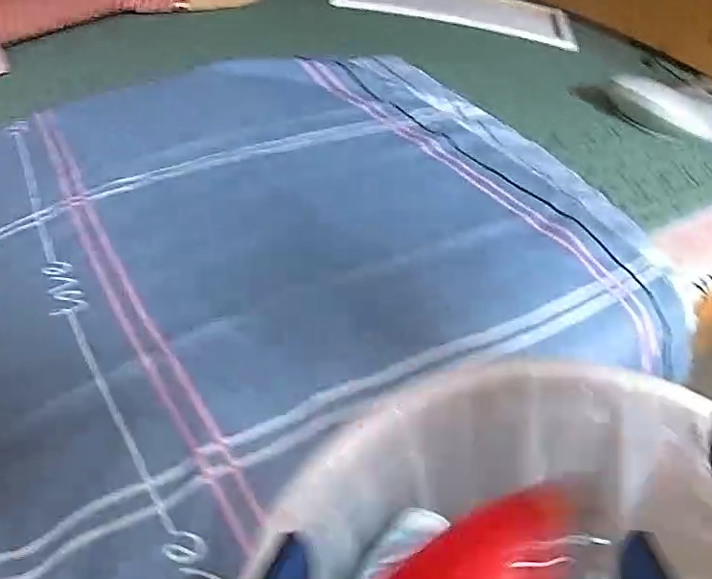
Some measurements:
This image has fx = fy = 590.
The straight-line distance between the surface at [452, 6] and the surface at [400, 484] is 121.4 cm.
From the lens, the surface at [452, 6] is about 121.9 cm away.
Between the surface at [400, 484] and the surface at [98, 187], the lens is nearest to the surface at [400, 484].
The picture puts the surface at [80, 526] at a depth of 25.0 cm.
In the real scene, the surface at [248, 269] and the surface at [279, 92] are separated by 35.0 cm, point to point.
